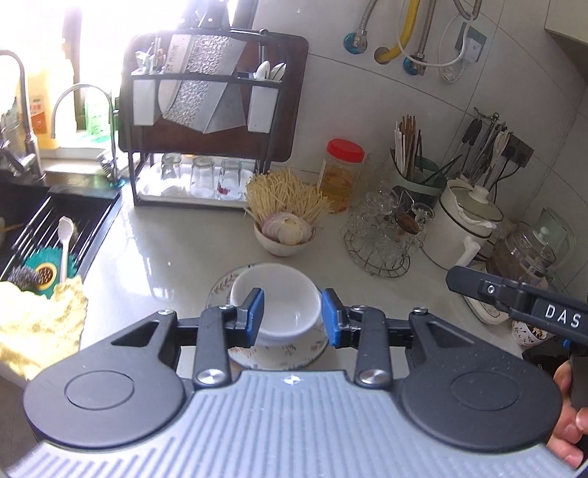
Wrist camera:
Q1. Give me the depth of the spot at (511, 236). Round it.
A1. approx. 0.51 m

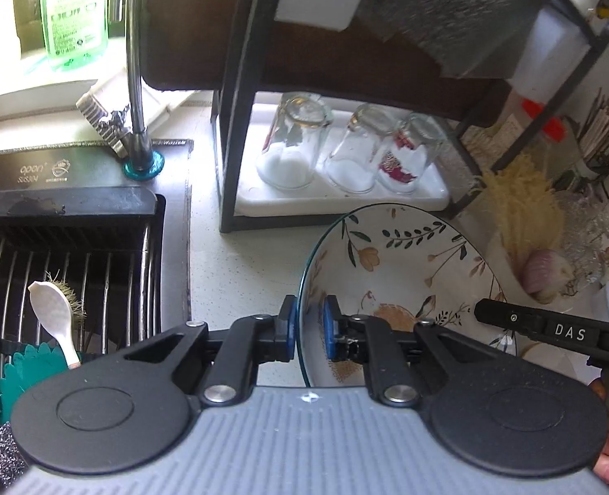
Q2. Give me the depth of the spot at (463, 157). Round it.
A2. approx. 0.33 m

